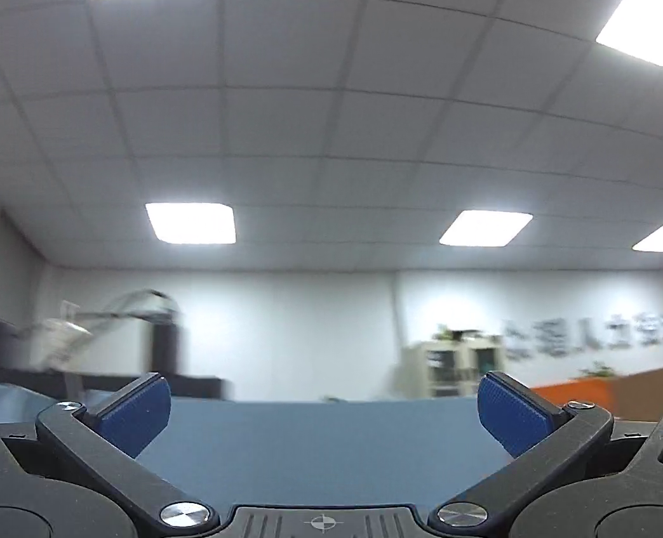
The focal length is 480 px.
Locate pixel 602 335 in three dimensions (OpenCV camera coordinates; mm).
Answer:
(2835, 704, 4345)

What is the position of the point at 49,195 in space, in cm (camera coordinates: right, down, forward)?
(-198.4, -50.9, 287.5)

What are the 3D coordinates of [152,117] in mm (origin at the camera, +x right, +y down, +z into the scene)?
(-959, -810, 2320)

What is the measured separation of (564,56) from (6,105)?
9.758ft

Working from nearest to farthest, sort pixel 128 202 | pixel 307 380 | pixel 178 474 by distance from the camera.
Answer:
pixel 178 474
pixel 128 202
pixel 307 380

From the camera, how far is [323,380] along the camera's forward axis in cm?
400.3

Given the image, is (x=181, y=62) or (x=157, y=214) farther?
(x=157, y=214)

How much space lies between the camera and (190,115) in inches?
92.28

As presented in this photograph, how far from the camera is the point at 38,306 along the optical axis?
3752mm

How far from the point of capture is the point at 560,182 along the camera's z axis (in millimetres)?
3089

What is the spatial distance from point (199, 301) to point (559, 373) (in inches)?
137.95

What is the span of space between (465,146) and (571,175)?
3.152ft

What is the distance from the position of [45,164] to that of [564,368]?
15.541ft

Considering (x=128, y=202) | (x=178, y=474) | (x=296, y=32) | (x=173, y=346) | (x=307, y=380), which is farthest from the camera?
(x=307, y=380)

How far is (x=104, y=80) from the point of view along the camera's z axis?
202.3 centimetres

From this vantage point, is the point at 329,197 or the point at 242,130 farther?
the point at 329,197

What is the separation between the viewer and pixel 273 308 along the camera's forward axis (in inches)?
165.20

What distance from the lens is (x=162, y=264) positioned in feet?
13.008

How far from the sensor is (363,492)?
435 mm

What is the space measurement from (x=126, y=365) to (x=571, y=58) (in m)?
3.985

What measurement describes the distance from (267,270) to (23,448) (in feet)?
13.733

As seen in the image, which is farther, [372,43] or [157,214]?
[157,214]

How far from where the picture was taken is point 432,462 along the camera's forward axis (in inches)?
18.50
